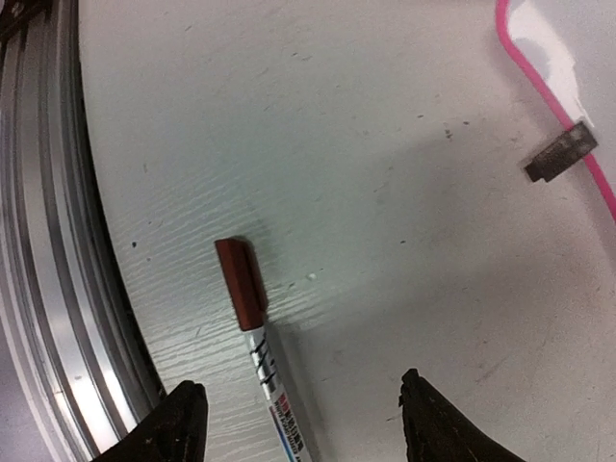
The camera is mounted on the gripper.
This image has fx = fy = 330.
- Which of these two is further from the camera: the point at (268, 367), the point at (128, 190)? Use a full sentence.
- Of the point at (268, 367) and the point at (128, 190), the more distant from the viewpoint is the point at (128, 190).
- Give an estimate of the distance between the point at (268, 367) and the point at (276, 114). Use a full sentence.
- The distance of the point at (268, 367) from the point at (276, 114) is about 120 millimeters.
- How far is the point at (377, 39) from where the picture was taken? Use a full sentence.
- Measured from the camera, the point at (377, 39) is 159 millimeters away.
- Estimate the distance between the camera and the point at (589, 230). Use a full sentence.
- In this image, the depth of the point at (589, 230) is roughly 135 millimeters.
